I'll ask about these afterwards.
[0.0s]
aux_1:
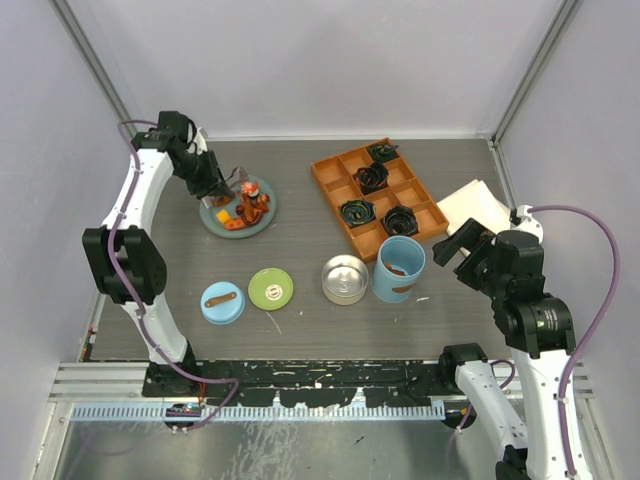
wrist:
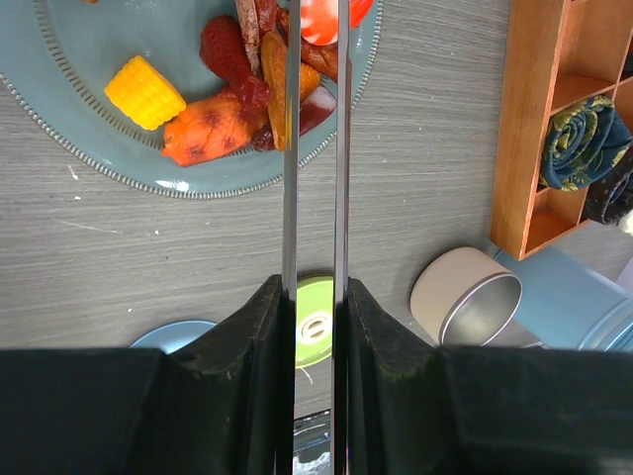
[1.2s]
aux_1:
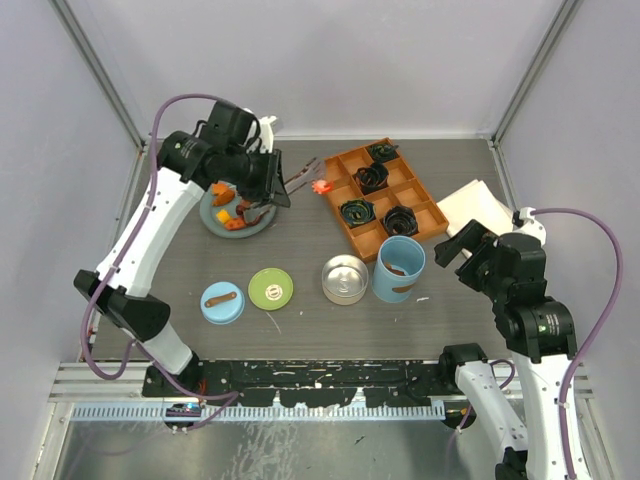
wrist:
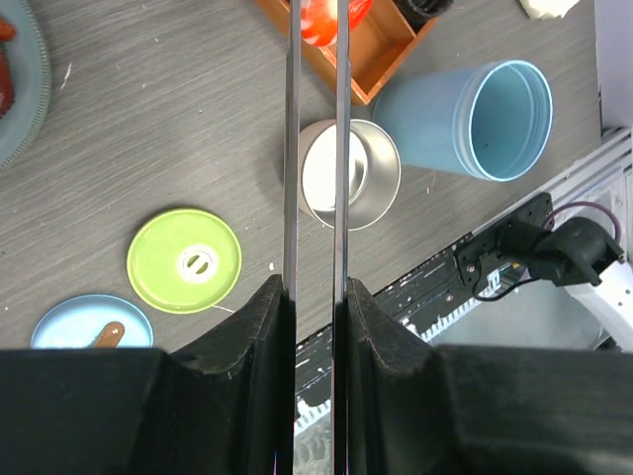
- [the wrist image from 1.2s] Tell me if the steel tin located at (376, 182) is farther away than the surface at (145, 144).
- Yes
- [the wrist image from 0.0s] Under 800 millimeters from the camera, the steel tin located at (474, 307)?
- Yes
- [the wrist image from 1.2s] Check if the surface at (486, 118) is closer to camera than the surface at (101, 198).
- No
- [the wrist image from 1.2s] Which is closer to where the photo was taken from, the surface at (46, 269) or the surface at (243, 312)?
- The surface at (243, 312)
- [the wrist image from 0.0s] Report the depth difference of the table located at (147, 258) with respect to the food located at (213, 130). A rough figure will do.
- 56 millimeters
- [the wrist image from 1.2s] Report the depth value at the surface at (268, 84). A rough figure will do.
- 403 millimeters
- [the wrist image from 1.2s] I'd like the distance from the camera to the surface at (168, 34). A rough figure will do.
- 354 millimeters
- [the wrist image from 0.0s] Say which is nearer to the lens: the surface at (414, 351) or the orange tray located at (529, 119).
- The surface at (414, 351)
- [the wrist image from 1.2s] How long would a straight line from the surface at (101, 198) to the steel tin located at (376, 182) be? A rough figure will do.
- 289 millimeters
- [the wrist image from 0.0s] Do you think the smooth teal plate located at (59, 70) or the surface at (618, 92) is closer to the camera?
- The smooth teal plate located at (59, 70)
